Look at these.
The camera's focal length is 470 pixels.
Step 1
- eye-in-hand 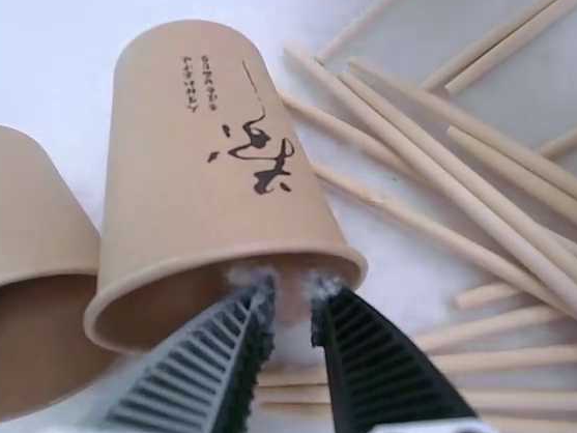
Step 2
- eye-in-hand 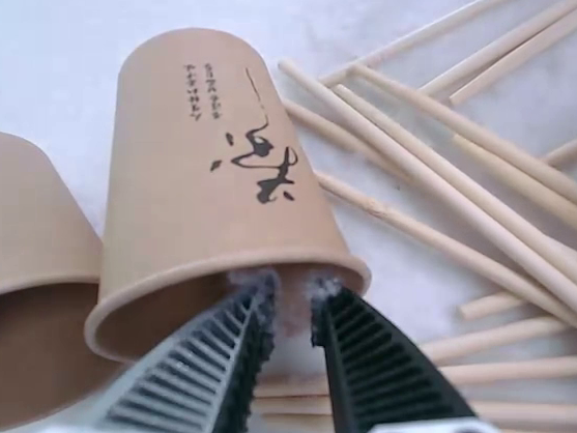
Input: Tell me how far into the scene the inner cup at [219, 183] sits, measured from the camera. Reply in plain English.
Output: Along the camera's viewing axis, the inner cup at [219, 183] is 10.3 cm out.
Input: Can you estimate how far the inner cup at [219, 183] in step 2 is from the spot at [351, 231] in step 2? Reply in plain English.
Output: As the crow flies, the spot at [351, 231] in step 2 to the inner cup at [219, 183] in step 2 is 5.8 cm.
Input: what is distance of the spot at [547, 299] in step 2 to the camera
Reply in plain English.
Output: The range from the camera to the spot at [547, 299] in step 2 is 12.2 cm.
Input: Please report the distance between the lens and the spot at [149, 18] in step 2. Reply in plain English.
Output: Measured from the camera, the spot at [149, 18] in step 2 is 18.6 cm away.
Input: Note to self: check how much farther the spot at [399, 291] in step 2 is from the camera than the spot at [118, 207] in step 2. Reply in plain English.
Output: The difference in camera distance, the spot at [399, 291] in step 2 minus the spot at [118, 207] in step 2, is 3.0 cm.
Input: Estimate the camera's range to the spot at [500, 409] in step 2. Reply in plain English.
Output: Relative to the camera, the spot at [500, 409] in step 2 sits at a depth of 12.5 cm.
